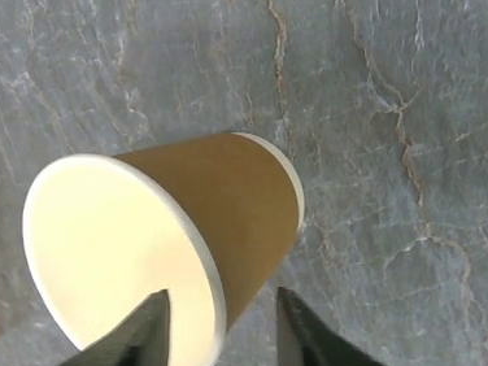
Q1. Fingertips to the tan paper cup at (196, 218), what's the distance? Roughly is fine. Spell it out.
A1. one inch

